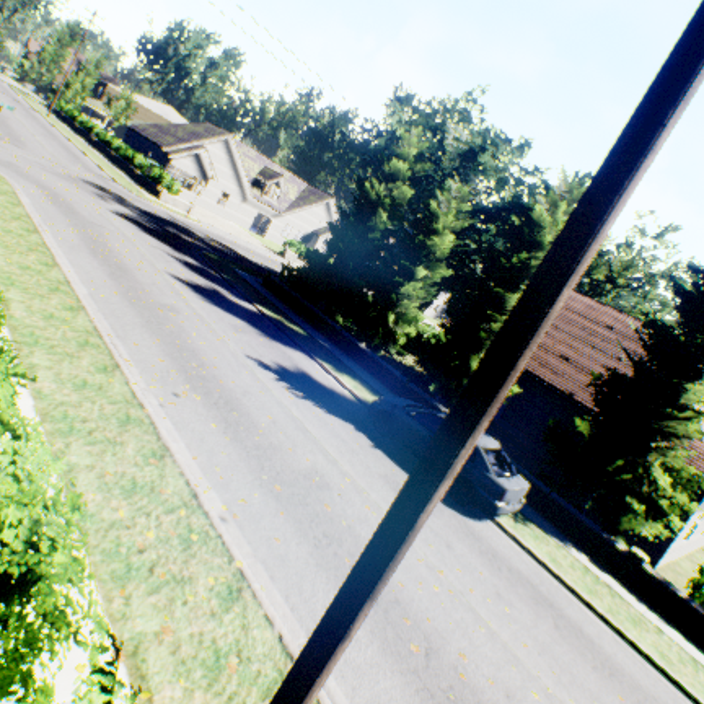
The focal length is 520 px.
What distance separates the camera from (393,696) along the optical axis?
6.80 metres

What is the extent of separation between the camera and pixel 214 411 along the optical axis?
36.5 ft

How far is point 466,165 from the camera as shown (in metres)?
26.8

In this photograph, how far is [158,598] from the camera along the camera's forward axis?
5943 millimetres

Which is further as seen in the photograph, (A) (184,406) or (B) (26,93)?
(B) (26,93)

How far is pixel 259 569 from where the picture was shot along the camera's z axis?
7500 millimetres

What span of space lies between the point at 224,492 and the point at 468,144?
23275 mm

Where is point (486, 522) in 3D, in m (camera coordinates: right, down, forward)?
(3.41, 4.29, 13.98)

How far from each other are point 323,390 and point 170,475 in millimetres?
8867

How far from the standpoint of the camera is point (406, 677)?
285 inches

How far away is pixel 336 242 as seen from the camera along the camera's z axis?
2595 centimetres

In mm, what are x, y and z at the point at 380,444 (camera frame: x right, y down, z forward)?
(765, 2515, 15002)

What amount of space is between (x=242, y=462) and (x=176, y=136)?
4708 centimetres

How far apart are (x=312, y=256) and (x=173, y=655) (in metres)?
21.4

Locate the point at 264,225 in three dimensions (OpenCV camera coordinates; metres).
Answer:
(-9.64, -14.00, 55.73)

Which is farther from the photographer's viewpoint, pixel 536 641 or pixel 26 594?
pixel 536 641

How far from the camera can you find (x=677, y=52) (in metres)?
2.55

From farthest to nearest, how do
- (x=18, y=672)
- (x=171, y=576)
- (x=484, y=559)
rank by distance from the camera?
(x=484, y=559)
(x=171, y=576)
(x=18, y=672)

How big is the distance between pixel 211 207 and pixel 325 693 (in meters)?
50.8

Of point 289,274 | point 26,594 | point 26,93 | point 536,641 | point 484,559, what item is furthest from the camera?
point 26,93

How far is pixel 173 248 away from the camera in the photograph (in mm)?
24512

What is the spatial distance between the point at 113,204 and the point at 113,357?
19478 millimetres

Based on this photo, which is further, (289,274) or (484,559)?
(289,274)
